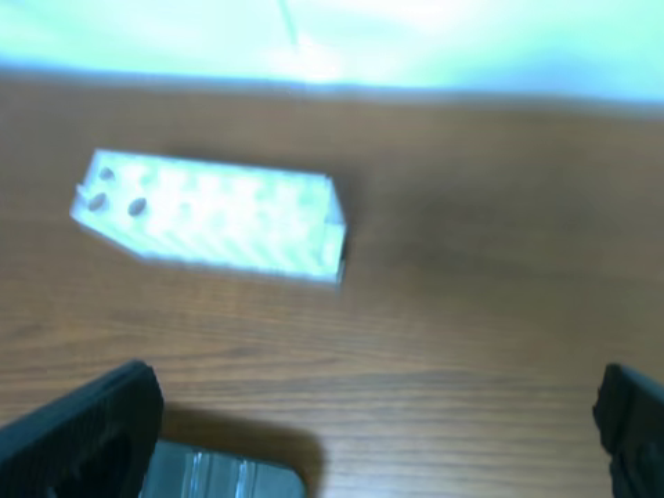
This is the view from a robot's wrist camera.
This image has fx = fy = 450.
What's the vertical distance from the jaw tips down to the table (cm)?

about 26.4 cm

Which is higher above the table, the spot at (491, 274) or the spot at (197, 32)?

the spot at (197, 32)

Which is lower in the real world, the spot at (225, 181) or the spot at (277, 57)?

the spot at (277, 57)

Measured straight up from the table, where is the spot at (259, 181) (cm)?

about 9.1 cm

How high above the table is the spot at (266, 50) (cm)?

about 4.2 cm

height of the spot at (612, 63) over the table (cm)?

about 4.6 cm

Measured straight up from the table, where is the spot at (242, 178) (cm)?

about 9.1 cm

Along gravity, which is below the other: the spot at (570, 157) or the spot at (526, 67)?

the spot at (570, 157)

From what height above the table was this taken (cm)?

about 36.7 cm

